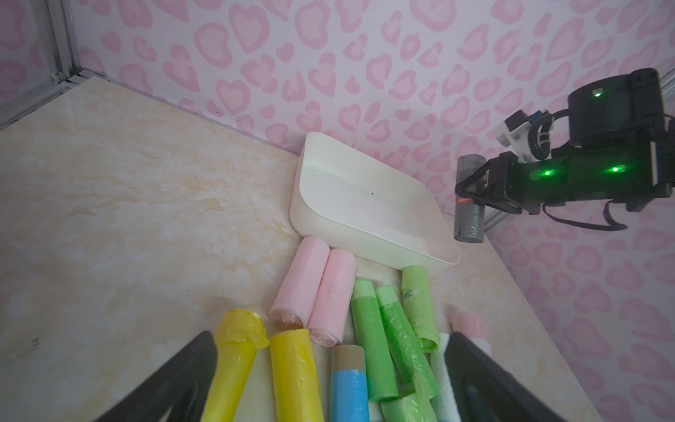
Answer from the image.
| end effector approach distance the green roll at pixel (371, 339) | 149 mm |
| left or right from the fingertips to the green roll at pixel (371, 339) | Right |
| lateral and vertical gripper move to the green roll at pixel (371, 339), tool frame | Right 56 mm, down 201 mm |
